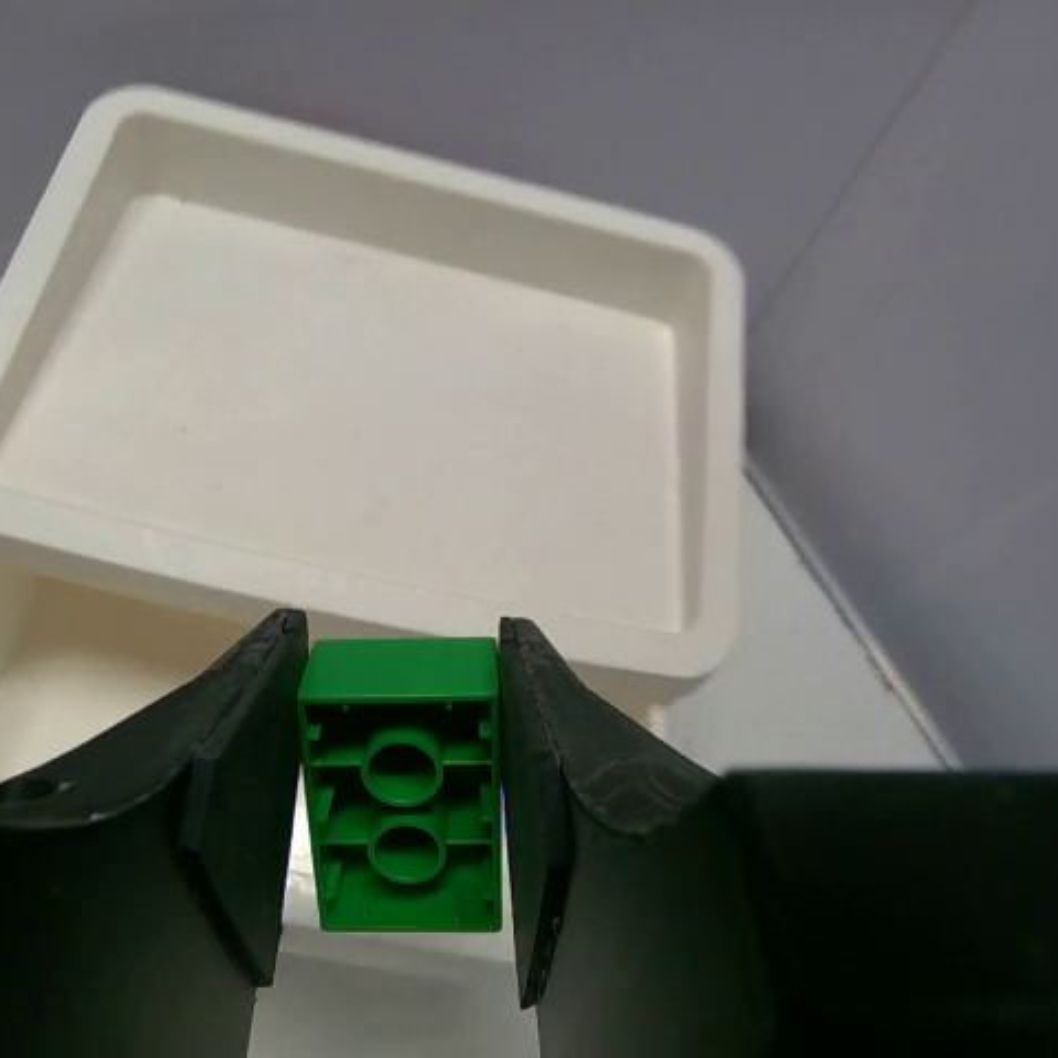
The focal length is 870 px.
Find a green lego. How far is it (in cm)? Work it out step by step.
Location: (400, 759)
Edge pixels: (398, 639), (401, 928)
Size in the image = √((401 - 398)² + (928 - 639)²) = 289 px
Actual size ≈ 4.7 cm
Depth = focal length × actual size / size in the image = 870 × 4.7 / 289 = 14.1 cm
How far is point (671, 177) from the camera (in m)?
0.538
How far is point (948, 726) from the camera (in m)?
0.606
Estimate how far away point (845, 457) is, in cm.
66.2
